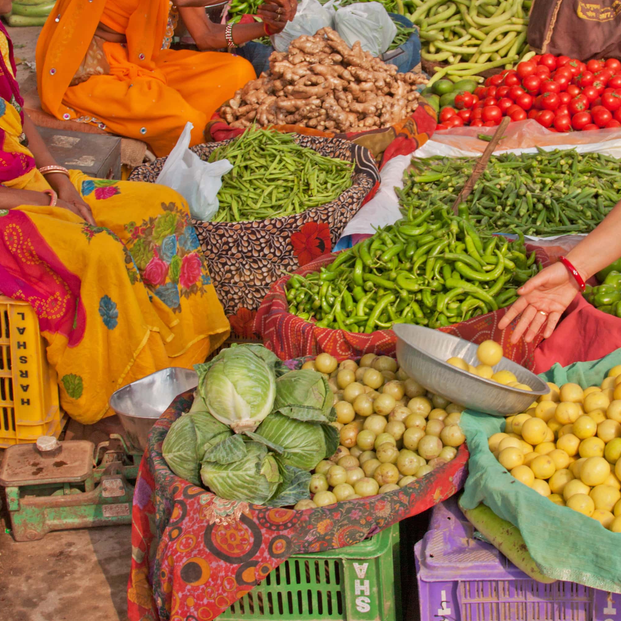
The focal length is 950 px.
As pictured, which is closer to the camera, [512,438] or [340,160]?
[512,438]

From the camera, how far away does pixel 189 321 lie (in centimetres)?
387

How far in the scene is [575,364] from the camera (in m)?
2.93

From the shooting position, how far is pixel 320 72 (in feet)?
16.0

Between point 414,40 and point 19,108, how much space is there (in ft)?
8.99

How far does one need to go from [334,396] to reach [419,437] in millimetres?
298

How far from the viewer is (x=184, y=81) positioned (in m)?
5.27

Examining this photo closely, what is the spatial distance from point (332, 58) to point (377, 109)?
36cm

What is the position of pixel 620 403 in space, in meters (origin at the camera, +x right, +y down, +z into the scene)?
(0.84, 0.25, 2.57)

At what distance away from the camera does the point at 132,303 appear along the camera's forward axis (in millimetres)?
3530

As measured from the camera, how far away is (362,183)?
4.31 metres

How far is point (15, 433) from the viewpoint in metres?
3.56

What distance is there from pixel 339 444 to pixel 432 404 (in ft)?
1.00

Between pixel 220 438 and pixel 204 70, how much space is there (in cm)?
321

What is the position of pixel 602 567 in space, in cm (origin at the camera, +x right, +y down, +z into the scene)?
(69, 61, 226)

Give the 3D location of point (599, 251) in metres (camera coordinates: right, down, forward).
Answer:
(0.86, -0.18, 2.78)

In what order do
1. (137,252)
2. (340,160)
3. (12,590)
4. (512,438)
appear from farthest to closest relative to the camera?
(340,160), (137,252), (12,590), (512,438)

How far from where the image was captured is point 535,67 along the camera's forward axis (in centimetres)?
535

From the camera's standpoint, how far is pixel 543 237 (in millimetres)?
3971

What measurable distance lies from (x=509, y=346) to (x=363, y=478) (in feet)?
2.30

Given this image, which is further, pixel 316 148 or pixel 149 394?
pixel 316 148

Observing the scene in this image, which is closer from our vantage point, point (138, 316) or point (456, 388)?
point (456, 388)

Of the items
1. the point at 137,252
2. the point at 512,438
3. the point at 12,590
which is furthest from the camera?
the point at 137,252
